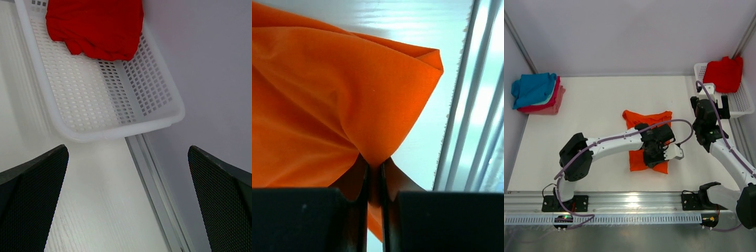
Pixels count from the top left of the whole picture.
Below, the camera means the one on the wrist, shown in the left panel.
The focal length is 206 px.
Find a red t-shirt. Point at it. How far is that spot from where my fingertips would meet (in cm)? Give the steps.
Where the fingertips would meet: at (126, 150), depth: about 14.9 cm
Red t-shirt: at (95, 27), depth: about 43.5 cm
Forward = object depth - fingertip depth = 43.5 - 14.9 = 28.6 cm
Right of the fingertips: about -7.1 cm
Down from the fingertips: about -22.8 cm
Distance = sqrt(forward^2 + right^2 + down^2) = sqrt(28.6^2 + (-7.1)^2 + (-22.8)^2) = 37.3 cm
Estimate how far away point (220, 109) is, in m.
0.363
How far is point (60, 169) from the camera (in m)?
0.133
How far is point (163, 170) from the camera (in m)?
0.449
